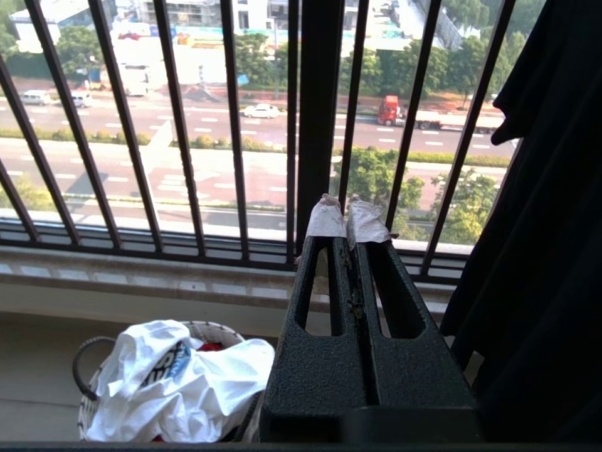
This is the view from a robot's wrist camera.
closest between the spot at pixel (185, 212) and the basket at pixel (88, 410) - the basket at pixel (88, 410)
the spot at pixel (431, 229) distance to camera - 107 centimetres
the basket at pixel (88, 410) → the spot at pixel (423, 140) length - 91 centimetres
distance between the spot at pixel (579, 225) and the spot at pixel (185, 212) - 93 centimetres
